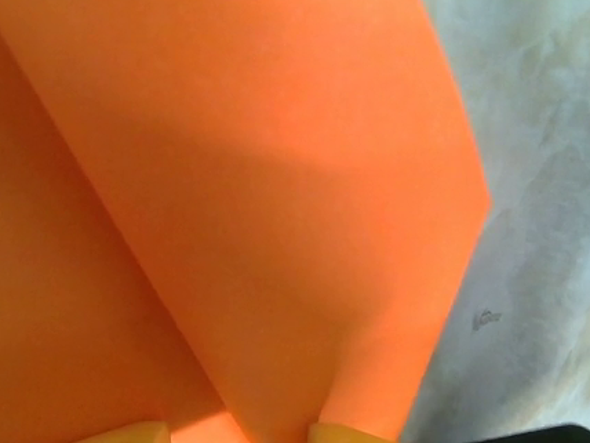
**Work out how far the spot at <581, 54> is from the camera's viewpoint.**
15.5 centimeters

**So how far is the spot at <106, 111> from the spot at <445, 411>?**
12.9 centimeters

**Distance between the spot at <48, 170> and the spot at <215, 384> please**
4.6 centimeters

**I need to know which of the spot at <445, 411> and the spot at <372, 43> is farther from the camera.**
the spot at <445, 411>

**Answer this for the image: the spot at <106, 111> closer to the camera than the spot at <215, 384>? Return a boolean.**
true

**From this vantage point, how far off is the spot at <48, 170>?**
6.8 centimeters

